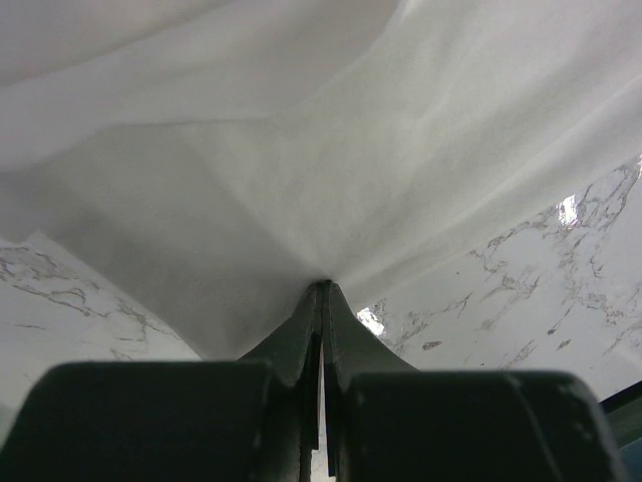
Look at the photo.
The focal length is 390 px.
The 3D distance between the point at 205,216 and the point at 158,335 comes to 5.4 centimeters.
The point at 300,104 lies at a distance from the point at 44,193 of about 7.1 centimeters.
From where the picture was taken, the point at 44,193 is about 10.2 centimeters away.
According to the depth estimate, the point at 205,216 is 11.9 centimeters from the camera.
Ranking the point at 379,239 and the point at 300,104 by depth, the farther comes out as the point at 379,239.
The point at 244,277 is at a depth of 13.8 centimeters.
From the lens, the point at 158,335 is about 14.3 centimeters away.
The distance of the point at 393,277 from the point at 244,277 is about 5.9 centimeters.
